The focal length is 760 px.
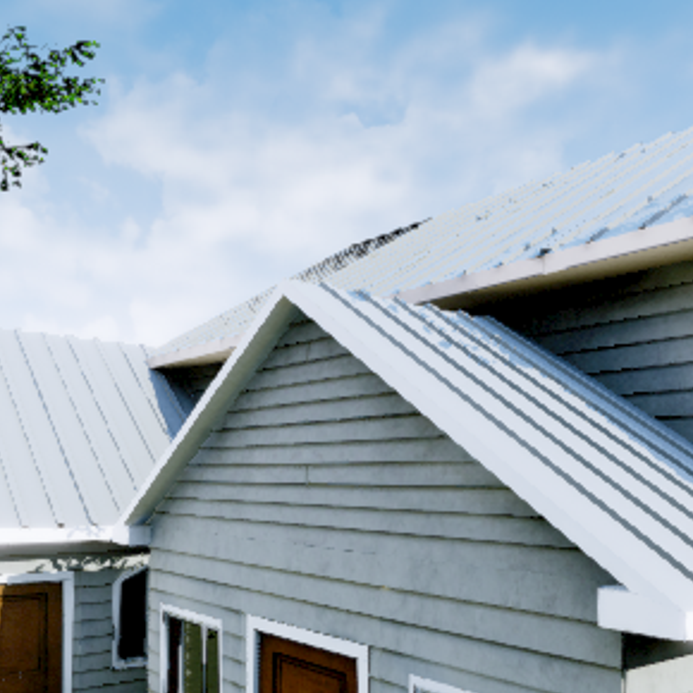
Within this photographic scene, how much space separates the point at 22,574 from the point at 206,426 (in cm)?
416

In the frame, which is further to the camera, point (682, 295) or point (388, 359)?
point (682, 295)

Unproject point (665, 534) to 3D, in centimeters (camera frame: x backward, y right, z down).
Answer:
(-500, 201, 122)

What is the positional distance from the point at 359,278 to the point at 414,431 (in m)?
6.43

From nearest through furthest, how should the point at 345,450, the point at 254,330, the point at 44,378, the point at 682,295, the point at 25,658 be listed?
the point at 345,450 → the point at 254,330 → the point at 682,295 → the point at 25,658 → the point at 44,378

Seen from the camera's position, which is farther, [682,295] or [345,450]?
[682,295]

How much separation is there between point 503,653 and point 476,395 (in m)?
1.97

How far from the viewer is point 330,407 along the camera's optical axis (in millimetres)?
6792

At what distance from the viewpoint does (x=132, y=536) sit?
8805 millimetres

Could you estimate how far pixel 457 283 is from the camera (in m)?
9.08

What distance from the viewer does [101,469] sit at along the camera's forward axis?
36.9 ft

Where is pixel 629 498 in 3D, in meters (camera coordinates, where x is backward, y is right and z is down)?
(-5.32, 1.89, 1.06)

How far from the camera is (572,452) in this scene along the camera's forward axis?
5.69 m

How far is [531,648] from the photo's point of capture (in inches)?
195

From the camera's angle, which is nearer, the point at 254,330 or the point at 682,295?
the point at 254,330

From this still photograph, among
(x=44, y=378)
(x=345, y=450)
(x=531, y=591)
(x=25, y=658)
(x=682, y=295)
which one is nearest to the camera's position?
(x=531, y=591)

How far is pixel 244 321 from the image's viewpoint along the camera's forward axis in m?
13.6

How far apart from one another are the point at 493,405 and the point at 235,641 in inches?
144

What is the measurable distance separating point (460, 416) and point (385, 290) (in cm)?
497

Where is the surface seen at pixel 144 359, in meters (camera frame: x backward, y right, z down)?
(-14.60, -3.93, 0.29)

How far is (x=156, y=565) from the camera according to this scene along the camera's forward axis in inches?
344

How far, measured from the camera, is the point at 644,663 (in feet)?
15.2

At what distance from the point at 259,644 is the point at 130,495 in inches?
184
